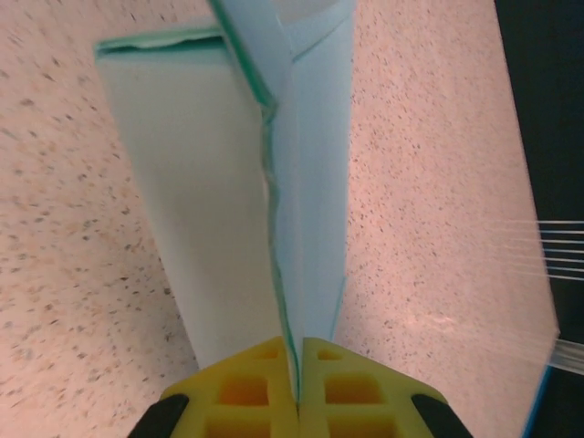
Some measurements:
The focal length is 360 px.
Please report the distance between the lens and pixel column 474, row 343. 42.7 cm
Please report the distance between the lens and pixel column 486, row 333. 44.8 cm
Please report the distance between the lens and pixel column 560, row 414. 58.8 cm
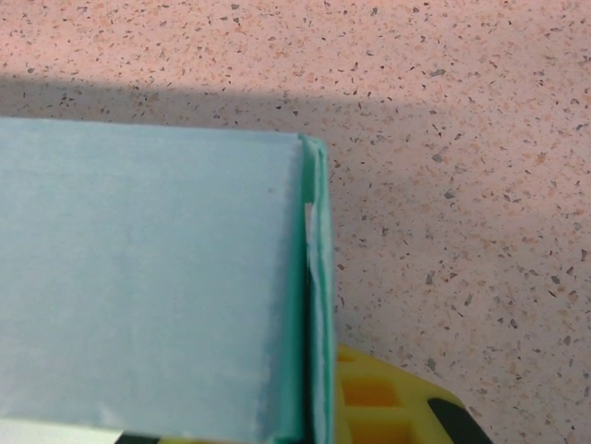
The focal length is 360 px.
Please report the distance between the lens and pixel column 465, row 79. 16.6 cm
Please report the distance between the lens and pixel column 124, row 38. 18.6 cm
Please report the distance between the lens and pixel column 227, row 25. 18.4 cm
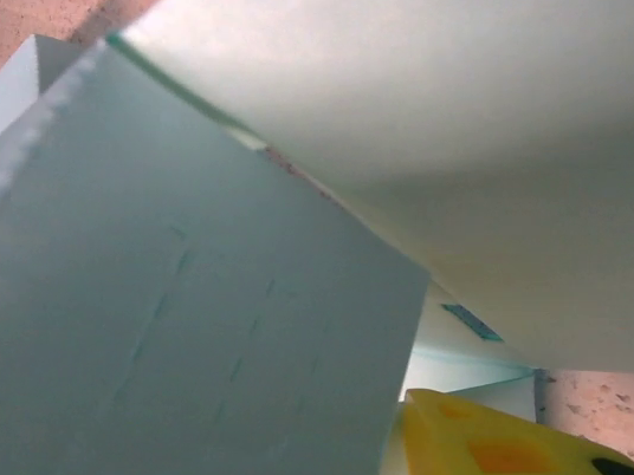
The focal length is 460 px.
Please report the distance between the lens and pixel column 632, row 428. 9.9 cm
Please report the distance between the lens and pixel column 517, row 428. 7.1 cm
Please report the distance between the lens and pixel column 137, row 5. 24.0 cm
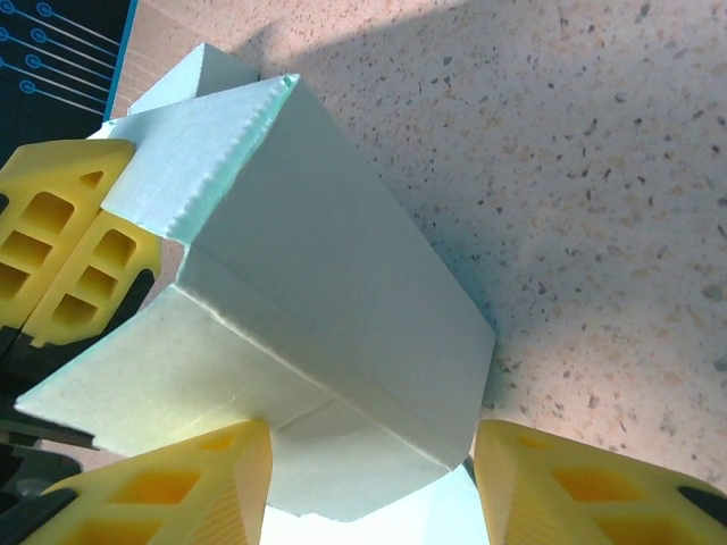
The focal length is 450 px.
Please report the distance between the lens and pixel column 649, row 50. 12.7 cm
Please report the distance between the lens and pixel column 585, row 277. 13.0 cm
Please report the distance between the lens and pixel column 222, row 63. 28.5 cm
